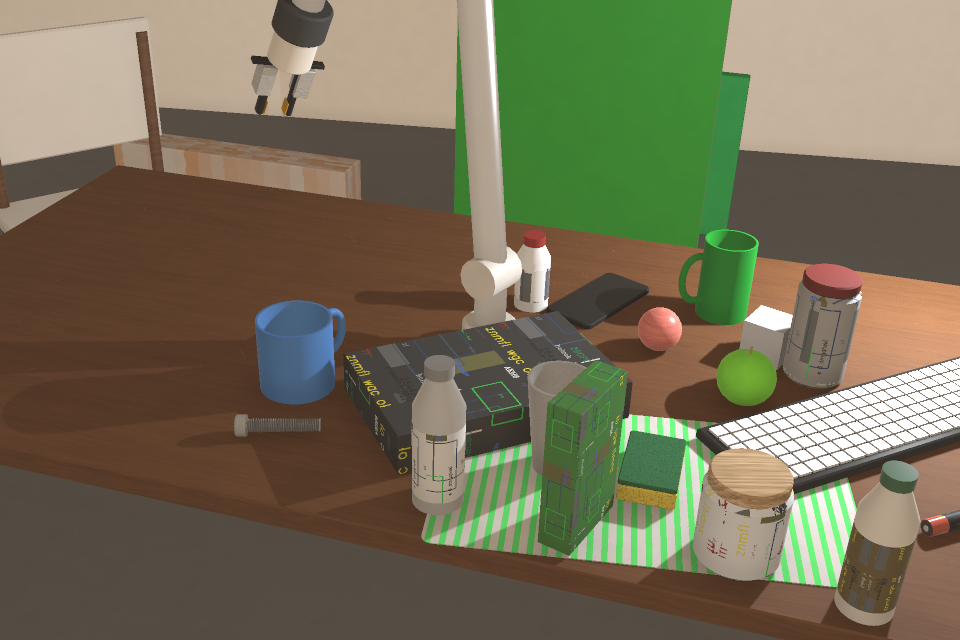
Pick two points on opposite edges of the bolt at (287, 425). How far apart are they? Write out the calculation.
Real span ≈ 9.5 cm
Edge pixels: (234, 425), (320, 425)
Span in the image = 320 − 234 = 86 px
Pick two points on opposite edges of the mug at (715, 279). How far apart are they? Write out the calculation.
Real span ≈ 12.9 cm
Edge pixels: (708, 321), (724, 230)
Span in the image = √((724 − 708)² + (321 − 230)²) = 92 px
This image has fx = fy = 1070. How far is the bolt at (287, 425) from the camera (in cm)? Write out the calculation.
Distance from the camera = focal length × real span / span in the image = 1070 × 9.5 / 86 = 118.2 cm
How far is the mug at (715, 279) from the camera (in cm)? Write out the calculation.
Distance from the camera = focal length × real span / span in the image = 1070 × 12.9 / 92 = 150.0 cm
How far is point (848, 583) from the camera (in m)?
0.972
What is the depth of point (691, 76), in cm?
270.7
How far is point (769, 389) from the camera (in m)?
1.262
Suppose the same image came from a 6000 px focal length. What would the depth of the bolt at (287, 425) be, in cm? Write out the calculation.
Distance from the camera = focal length × real span / span in the image = 6000 × 9.5 / 86 = 662.8 cm
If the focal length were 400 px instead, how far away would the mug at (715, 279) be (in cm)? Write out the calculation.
Distance from the camera = focal length × real span / span in the image = 400 × 12.9 / 92 = 56.1 cm
